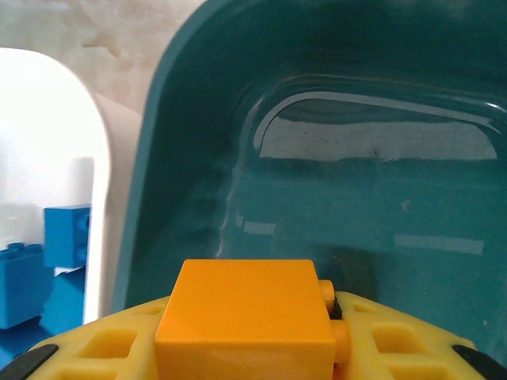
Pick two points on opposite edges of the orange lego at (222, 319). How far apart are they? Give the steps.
Real size ≈ 3.8 cm
Opposite edges: (161, 319), (329, 319)
Size in the image = 329 - 161 = 168 px
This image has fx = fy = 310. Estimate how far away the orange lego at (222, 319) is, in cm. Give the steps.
Depth = focal length * real size / size in the image = 310 * 3.8 / 168 = 7.0 cm
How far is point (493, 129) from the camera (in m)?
0.131
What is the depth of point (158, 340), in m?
0.064
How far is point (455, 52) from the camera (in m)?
0.115
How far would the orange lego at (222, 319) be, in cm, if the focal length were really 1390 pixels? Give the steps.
Depth = focal length * real size / size in the image = 1390 * 3.8 / 168 = 31.4 cm
